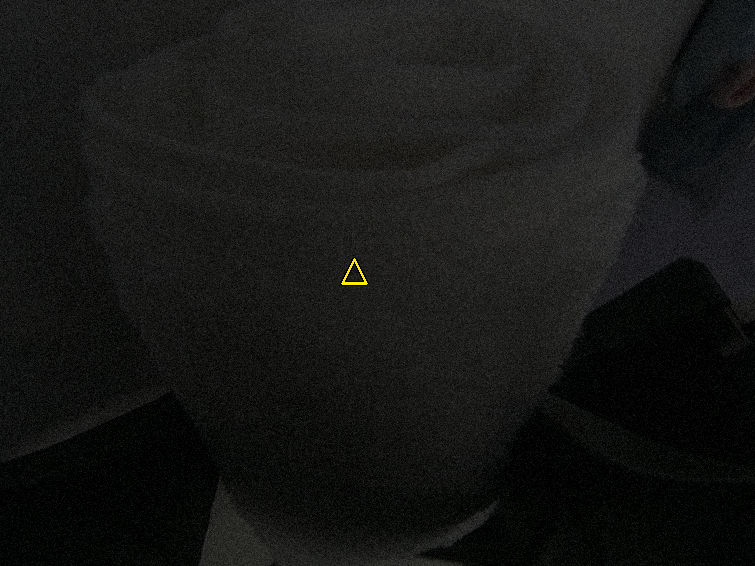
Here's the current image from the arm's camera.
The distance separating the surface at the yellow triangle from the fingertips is 9.3 centimeters.
